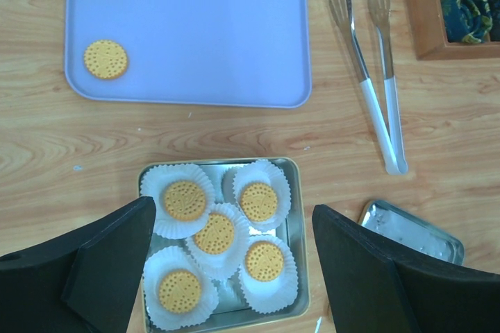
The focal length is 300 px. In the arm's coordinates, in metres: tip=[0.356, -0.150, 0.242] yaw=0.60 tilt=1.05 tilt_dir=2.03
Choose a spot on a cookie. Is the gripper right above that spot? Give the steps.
Cookie: at (180, 287)
Going straight down, the gripper lands at: (192, 211)
Offset right in the picture ≈ -0.008 m
Offset up in the picture ≈ -0.086 m
Picture right, in the arm's axes = (cos(yaw), sin(yaw)) = (cos(0.60), sin(0.60)) = (0.825, 0.565)
Picture up, in the arm's axes = (-sin(yaw), cos(yaw)) = (-0.565, 0.825)
Move = offset right · picture right + offset up · picture up = -0.008 · (0.825, 0.565) + (-0.086) · (-0.565, 0.825) = (0.042, -0.075) m
New position = tip + move = (0.356, -0.150) + (0.042, -0.075) = (0.398, -0.225) m
Distance to move = √(0.042² + (-0.075)²) = 0.086 m
Lined up (within 0.02 m)? 0.086 ≥ 0.02, so no
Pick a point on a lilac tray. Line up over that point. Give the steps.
Lilac tray: at (219, 52)
Going straight down, the gripper lands at: (192, 211)
Offset right in the picture ≈ 0.028 m
Offset up in the picture ≈ 0.209 m
Picture right, in the arm's axes = (cos(yaw), sin(yaw)) = (cos(0.60), sin(0.60)) = (0.825, 0.565)
Picture up, in the arm's axes = (-sin(yaw), cos(yaw)) = (-0.565, 0.825)
Move = offset right · picture right + offset up · picture up = 0.028 · (0.825, 0.565) + 0.209 · (-0.565, 0.825) = (-0.095, 0.188) m
New position = tip + move = (0.356, -0.150) + (-0.095, 0.188) = (0.261, 0.038) m
Distance to move = √((-0.095)² + 0.188²) = 0.211 m
Lined up before moving (within 0.02 m)? 0.211 ≥ 0.02, so no
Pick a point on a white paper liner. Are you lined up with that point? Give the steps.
White paper liner: at (170, 259)
Going straight down, the gripper lands at: (192, 211)
Offset right in the picture ≈ -0.021 m
Offset up in the picture ≈ -0.056 m
Picture right, in the arm's axes = (cos(yaw), sin(yaw)) = (cos(0.60), sin(0.60)) = (0.825, 0.565)
Picture up, in the arm's axes = (-sin(yaw), cos(yaw)) = (-0.565, 0.825)
Move = offset right · picture right + offset up · picture up = -0.021 · (0.825, 0.565) + (-0.056) · (-0.565, 0.825) = (0.014, -0.058) m
New position = tip + move = (0.356, -0.150) + (0.014, -0.058) = (0.370, -0.208) m
Distance to move = √(0.014² + (-0.058)²) = 0.060 m
Lined up (within 0.02 m)? 0.060 ≥ 0.02, so no
